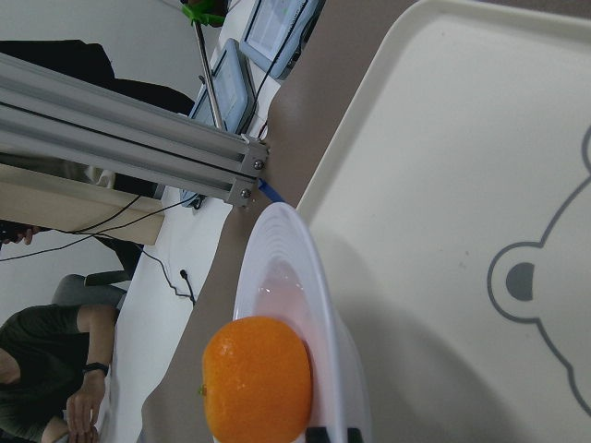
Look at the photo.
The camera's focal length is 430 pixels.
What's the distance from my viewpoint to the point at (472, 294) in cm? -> 19.9cm.
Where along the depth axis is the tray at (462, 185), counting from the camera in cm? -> 22.1cm.
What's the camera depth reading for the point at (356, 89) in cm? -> 32.4cm.
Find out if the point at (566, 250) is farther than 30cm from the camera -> No.
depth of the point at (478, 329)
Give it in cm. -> 19.2cm.
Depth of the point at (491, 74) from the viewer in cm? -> 22.1cm.
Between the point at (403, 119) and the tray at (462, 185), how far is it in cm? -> 7.0cm.
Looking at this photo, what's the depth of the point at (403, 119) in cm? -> 27.1cm.
